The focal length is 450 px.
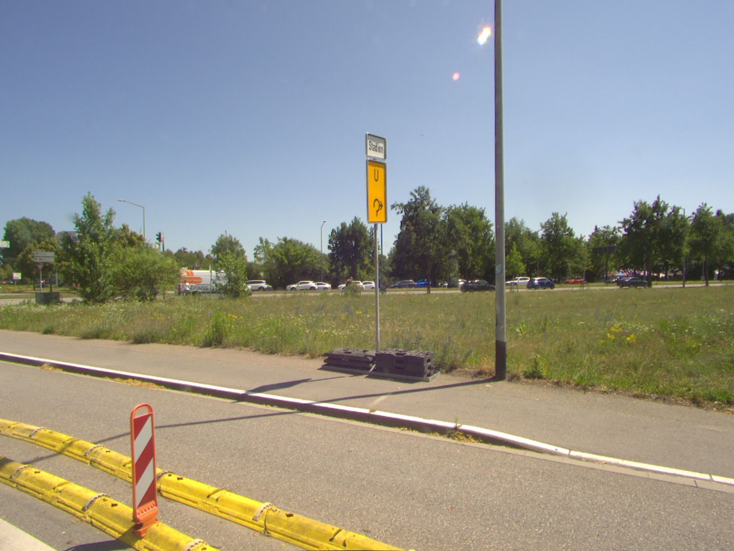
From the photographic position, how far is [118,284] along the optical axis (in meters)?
25.9

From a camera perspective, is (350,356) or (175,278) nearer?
(350,356)

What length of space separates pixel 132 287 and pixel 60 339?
1486 centimetres

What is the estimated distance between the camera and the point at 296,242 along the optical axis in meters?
73.2

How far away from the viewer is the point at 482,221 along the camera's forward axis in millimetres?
76160

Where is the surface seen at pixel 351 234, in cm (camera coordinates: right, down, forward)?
(-243, -586, 6813)

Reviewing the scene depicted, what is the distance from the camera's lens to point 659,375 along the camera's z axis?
6268 millimetres

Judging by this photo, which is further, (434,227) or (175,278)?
(434,227)

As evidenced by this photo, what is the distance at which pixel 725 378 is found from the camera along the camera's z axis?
20.7ft

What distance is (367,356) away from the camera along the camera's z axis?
22.8ft

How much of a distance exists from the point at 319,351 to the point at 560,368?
164 inches

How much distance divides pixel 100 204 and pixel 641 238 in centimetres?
5628

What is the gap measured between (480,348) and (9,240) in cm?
1986

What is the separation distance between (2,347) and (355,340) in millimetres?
8329

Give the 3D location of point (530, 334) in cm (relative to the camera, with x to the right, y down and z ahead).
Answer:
(409, 143, 1144)

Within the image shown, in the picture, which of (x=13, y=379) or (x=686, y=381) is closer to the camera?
(x=686, y=381)

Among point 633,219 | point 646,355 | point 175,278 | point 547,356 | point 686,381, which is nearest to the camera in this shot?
point 686,381

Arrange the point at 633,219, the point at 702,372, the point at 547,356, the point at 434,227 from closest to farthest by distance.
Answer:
the point at 702,372 < the point at 547,356 < the point at 434,227 < the point at 633,219

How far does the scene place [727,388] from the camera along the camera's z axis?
574cm

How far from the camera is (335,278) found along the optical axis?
7520 centimetres

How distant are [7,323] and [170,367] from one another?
10.6m

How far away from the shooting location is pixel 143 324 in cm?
1059

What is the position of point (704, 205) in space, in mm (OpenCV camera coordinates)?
(42572, -8477, 58818)
